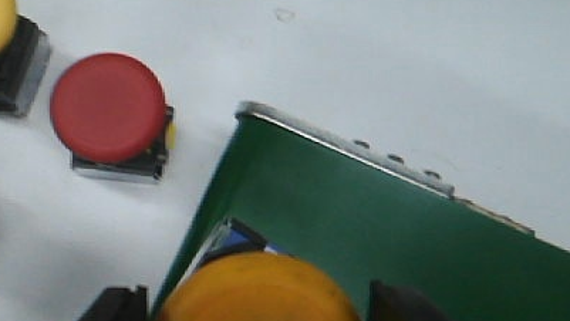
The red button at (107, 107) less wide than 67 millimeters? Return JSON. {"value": true}
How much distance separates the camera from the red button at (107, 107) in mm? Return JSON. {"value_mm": 231}
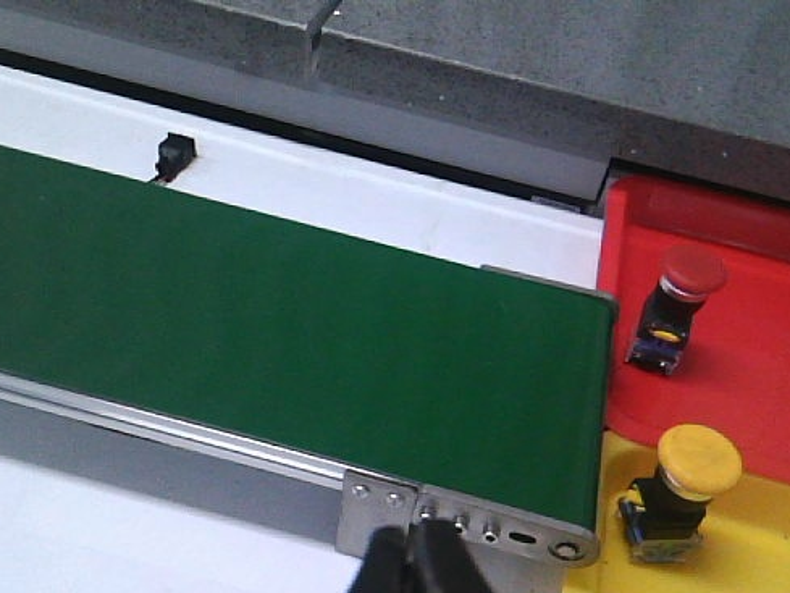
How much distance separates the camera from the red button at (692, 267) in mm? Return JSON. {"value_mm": 451}
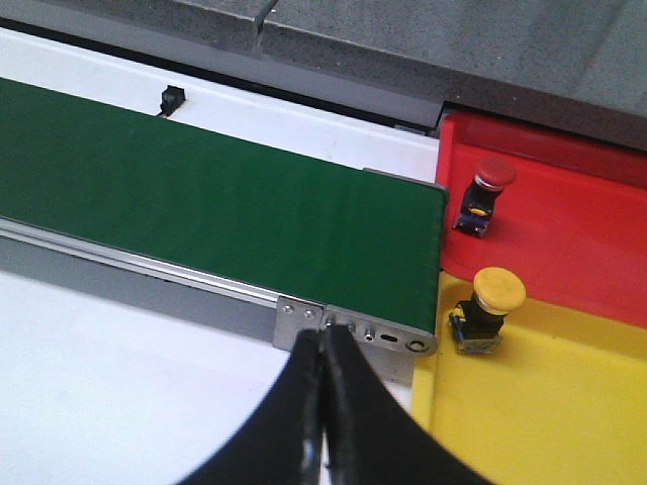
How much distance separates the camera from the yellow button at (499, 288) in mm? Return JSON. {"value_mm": 362}
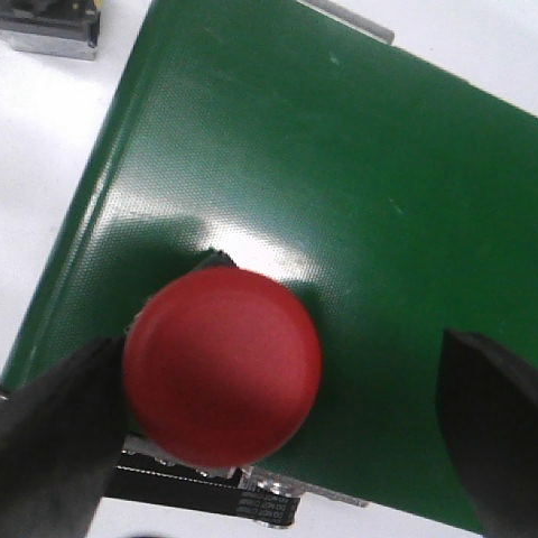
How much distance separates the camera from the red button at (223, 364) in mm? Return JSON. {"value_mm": 109}
